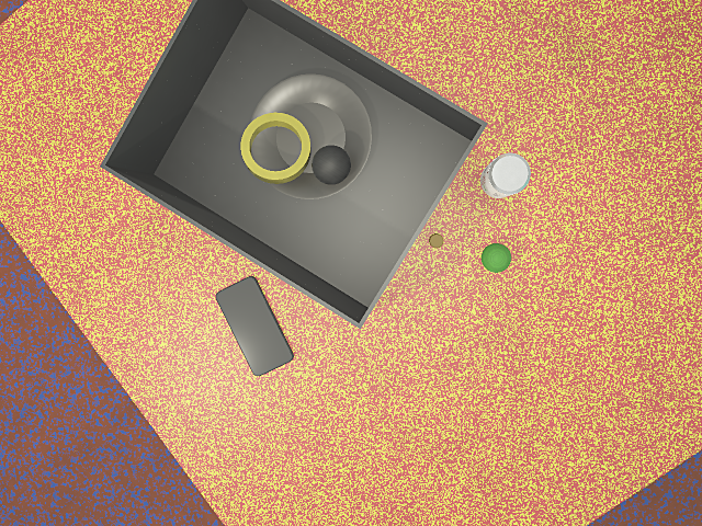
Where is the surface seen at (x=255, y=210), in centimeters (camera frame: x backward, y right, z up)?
(-106.4, -14.6, 7.9)

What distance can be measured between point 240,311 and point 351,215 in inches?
8.82

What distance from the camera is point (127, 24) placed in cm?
107.1

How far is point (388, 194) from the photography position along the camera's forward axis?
104.2 cm

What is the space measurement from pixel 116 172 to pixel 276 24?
1.096ft

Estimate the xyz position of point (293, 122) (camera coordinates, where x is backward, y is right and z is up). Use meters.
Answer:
(-1.019, -0.084, 0.205)

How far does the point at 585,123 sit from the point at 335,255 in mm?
410

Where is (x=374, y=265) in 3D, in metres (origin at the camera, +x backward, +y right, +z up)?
(-1.050, 0.035, -0.004)

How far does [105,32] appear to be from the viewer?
107.5 centimetres

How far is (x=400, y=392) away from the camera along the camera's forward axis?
3.475 feet

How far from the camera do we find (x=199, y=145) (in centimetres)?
106.7

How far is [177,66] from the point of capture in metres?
0.940

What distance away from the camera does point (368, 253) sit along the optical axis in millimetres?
1050

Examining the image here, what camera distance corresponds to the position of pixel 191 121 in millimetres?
1066

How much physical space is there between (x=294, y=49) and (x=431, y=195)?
298mm

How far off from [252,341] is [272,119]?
0.334 meters

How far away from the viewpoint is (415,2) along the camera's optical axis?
3.368 feet

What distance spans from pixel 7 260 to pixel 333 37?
1.278 meters
